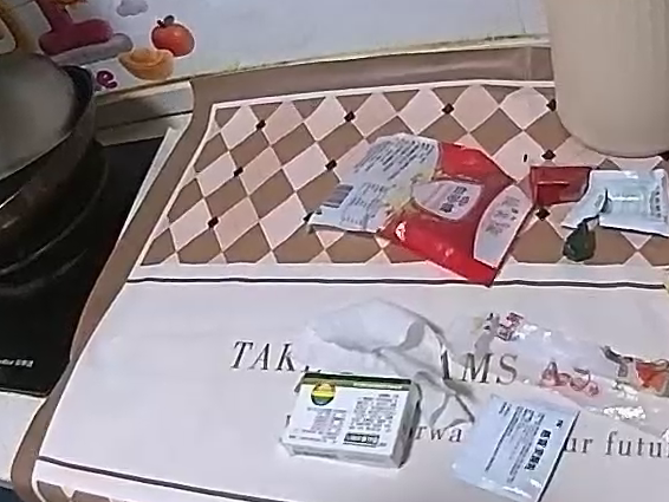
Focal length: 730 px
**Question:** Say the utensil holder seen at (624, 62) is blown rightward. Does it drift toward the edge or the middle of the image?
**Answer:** the edge

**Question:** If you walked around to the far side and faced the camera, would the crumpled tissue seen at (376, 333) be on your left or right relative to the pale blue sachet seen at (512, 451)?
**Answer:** right

